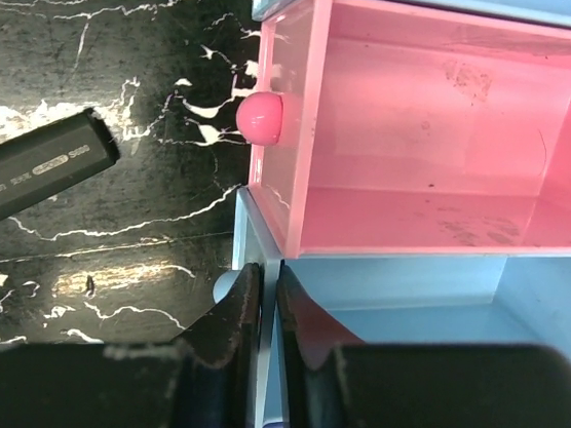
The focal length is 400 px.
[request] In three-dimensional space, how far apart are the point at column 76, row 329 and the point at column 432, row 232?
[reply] My estimate is 0.176 meters.
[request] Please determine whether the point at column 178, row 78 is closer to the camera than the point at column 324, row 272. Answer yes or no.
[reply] Yes.
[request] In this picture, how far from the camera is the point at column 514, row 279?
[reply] Approximately 0.250 meters.
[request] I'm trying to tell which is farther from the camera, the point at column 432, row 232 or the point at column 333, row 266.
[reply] The point at column 333, row 266 is farther.
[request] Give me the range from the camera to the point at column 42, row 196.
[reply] It's about 0.162 meters away.
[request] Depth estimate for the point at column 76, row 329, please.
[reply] It's roughly 0.197 meters from the lens.
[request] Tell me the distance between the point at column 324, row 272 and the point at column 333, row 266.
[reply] Straight line: 0.006 meters.
